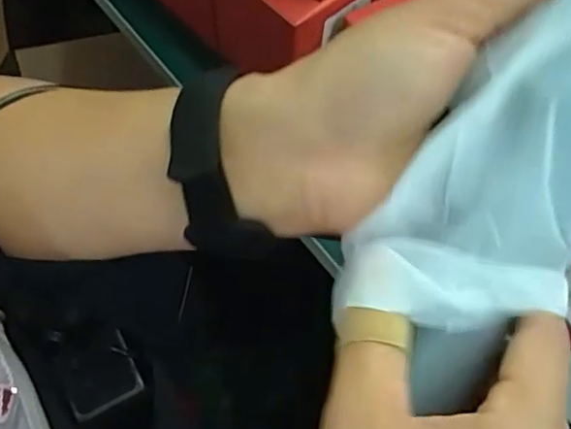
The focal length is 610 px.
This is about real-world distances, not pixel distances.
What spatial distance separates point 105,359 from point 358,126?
0.26 meters

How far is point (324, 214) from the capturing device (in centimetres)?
21.1

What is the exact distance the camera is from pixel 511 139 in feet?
0.60

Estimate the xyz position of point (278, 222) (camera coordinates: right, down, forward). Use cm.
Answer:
(-0.2, 0.4, 21.7)

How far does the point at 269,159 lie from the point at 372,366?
77 millimetres

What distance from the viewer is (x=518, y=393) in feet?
0.56

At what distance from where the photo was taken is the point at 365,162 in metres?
0.20

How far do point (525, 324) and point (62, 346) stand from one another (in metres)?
0.30

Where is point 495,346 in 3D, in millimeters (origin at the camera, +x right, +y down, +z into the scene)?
(68, 43, 194)

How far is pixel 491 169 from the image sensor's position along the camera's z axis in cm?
18.9

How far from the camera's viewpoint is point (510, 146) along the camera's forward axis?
0.18 metres

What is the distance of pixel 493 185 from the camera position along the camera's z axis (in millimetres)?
190

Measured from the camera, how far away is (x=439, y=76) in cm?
19.0

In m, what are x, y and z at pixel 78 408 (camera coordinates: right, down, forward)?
(-0.129, 0.121, 0.375)

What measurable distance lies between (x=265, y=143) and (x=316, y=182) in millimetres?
22

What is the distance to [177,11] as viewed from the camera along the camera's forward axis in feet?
1.48
